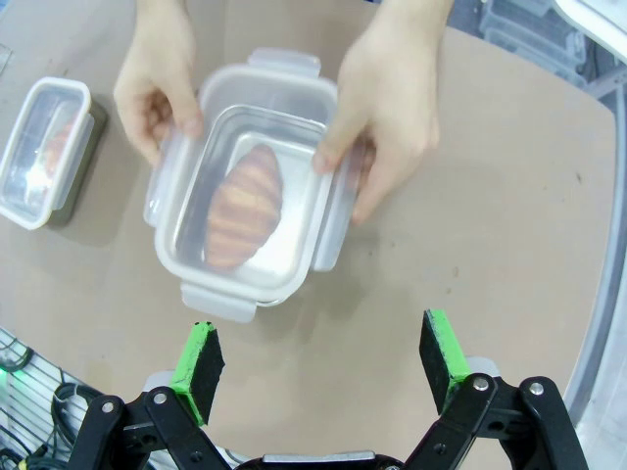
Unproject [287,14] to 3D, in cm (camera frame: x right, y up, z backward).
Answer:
(-3.4, 29.4, -39.4)

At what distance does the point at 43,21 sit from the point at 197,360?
2.291 feet

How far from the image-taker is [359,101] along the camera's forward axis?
0.728 feet

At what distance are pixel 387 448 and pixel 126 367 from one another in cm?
33.2

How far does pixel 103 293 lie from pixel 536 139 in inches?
22.76

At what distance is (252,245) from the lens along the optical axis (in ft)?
1.06

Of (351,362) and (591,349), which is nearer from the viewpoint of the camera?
(351,362)

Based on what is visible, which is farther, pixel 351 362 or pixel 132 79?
pixel 351 362

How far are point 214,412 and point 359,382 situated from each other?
0.17 m

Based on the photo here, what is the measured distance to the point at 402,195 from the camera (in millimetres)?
382

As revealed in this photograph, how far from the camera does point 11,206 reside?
1.184ft

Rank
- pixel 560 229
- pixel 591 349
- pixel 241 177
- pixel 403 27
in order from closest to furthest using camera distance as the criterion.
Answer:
pixel 403 27, pixel 241 177, pixel 560 229, pixel 591 349

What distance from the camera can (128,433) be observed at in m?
0.08

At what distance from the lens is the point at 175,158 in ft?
0.90

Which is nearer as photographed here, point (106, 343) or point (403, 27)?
point (403, 27)

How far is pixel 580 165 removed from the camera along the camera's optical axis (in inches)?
14.82

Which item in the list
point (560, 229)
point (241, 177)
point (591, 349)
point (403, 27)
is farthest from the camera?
point (591, 349)

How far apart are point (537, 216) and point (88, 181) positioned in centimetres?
56.7

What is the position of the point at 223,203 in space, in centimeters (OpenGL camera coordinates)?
(-8.3, 3.6, -32.1)

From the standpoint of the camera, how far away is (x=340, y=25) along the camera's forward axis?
0.39 meters

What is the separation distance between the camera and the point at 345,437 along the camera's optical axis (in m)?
0.37

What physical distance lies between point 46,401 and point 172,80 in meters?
1.80

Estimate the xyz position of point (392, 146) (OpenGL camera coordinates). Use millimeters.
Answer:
(53, 65, -231)
